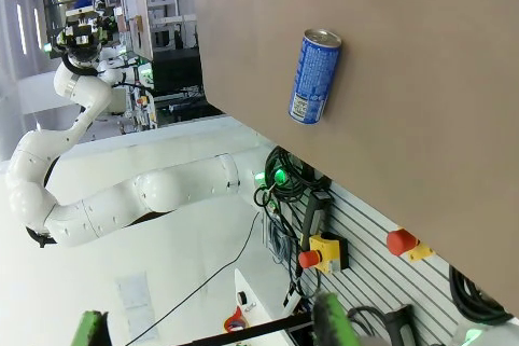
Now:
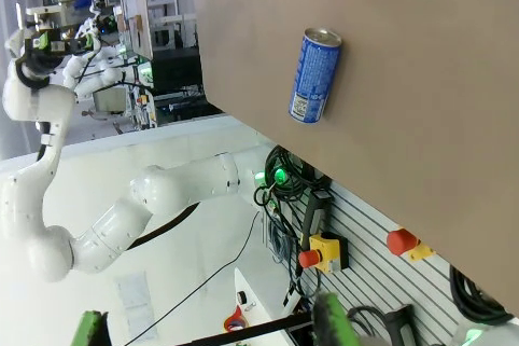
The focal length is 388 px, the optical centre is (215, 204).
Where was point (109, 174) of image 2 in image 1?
[109, 174]
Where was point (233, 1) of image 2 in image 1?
[233, 2]
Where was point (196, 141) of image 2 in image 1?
[196, 142]
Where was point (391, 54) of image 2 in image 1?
[390, 55]
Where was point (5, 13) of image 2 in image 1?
[6, 13]
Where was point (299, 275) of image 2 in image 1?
[299, 275]
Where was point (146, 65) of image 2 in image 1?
[147, 66]
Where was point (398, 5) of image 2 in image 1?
[398, 6]
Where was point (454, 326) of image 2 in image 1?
[454, 326]
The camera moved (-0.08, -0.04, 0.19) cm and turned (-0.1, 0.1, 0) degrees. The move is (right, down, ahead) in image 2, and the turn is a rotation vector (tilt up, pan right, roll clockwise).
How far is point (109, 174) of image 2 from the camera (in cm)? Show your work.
In image 1: (109, 174)
Lens distortion: small
Without the rotation = (109, 174) rotated by (0.1, -0.1, 0) degrees = (108, 173)
Disparity in x = 108 - 109 = -1 px, too small to triangulate
Estimated depth ≈ 189.7 cm
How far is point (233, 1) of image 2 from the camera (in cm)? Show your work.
In image 1: (233, 2)
Lens distortion: too large to triangulate
Estimated depth ≈ 76.5 cm
